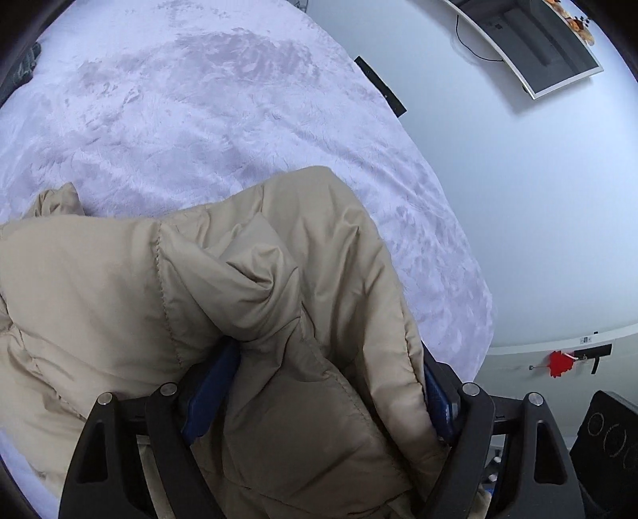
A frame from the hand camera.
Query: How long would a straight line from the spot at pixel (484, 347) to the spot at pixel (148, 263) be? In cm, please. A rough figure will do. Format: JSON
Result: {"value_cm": 55}
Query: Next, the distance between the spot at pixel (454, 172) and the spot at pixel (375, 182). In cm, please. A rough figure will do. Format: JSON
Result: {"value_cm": 89}
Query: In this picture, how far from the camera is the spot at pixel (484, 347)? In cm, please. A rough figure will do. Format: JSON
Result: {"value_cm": 41}
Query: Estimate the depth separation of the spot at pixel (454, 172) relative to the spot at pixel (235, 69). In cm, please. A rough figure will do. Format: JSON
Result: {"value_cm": 69}
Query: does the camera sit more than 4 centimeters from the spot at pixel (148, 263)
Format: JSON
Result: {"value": true}
